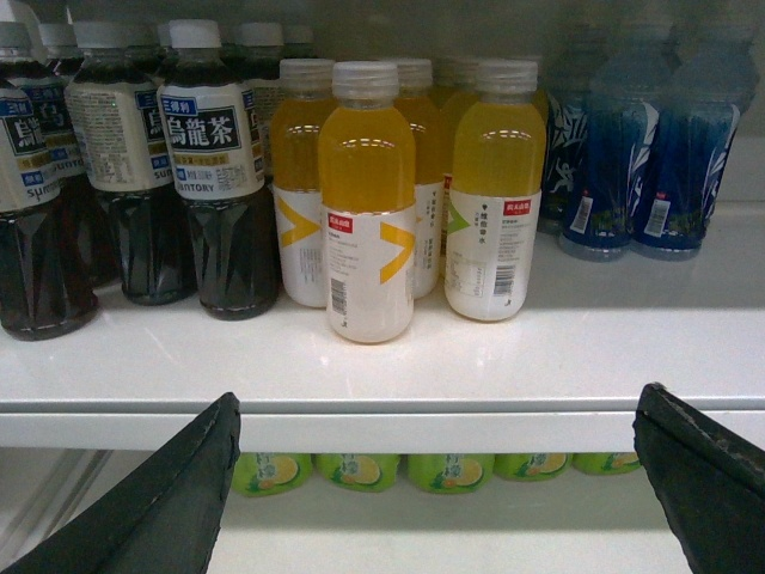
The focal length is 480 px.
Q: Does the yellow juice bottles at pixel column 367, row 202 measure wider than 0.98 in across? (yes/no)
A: Yes
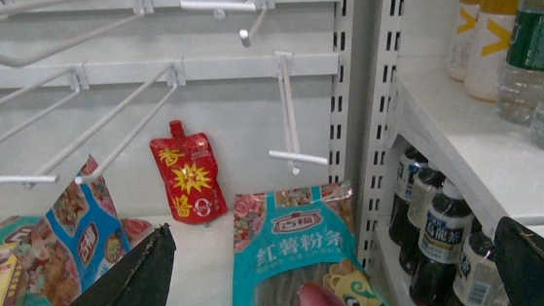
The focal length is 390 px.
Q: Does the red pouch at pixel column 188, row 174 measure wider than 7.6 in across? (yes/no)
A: No
